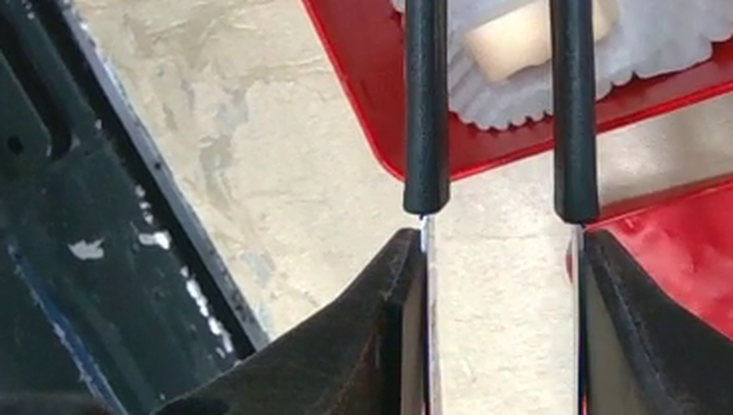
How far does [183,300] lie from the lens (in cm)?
30.9

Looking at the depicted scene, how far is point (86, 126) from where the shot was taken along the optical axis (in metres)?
0.294

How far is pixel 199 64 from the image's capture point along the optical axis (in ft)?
0.895

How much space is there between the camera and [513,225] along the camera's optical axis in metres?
0.248

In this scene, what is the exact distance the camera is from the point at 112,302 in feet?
1.055

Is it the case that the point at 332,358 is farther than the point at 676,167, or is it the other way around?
the point at 676,167

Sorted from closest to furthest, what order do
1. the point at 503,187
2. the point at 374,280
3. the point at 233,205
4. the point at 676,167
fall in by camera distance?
the point at 374,280 < the point at 676,167 < the point at 503,187 < the point at 233,205

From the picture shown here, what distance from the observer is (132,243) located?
0.307m

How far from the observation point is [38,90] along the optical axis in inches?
11.54

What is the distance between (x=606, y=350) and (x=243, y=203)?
0.201 m

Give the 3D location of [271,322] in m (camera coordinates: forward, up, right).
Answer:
(0.301, -0.038, -0.030)

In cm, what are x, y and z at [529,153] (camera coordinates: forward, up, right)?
(18.5, 1.2, 3.6)

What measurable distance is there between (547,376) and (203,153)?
0.421ft

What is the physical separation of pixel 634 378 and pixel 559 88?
54 mm

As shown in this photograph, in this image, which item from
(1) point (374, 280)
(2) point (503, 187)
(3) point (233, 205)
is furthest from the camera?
(3) point (233, 205)

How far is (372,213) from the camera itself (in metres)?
0.267

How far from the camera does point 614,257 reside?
0.400 ft

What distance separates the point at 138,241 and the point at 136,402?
0.215 feet

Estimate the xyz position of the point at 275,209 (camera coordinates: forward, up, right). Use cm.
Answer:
(28.2, 0.0, -2.8)

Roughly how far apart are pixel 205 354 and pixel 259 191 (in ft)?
0.220

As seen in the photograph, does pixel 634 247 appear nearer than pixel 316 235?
Yes

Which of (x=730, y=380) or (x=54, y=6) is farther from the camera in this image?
(x=54, y=6)

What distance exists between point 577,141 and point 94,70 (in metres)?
0.208
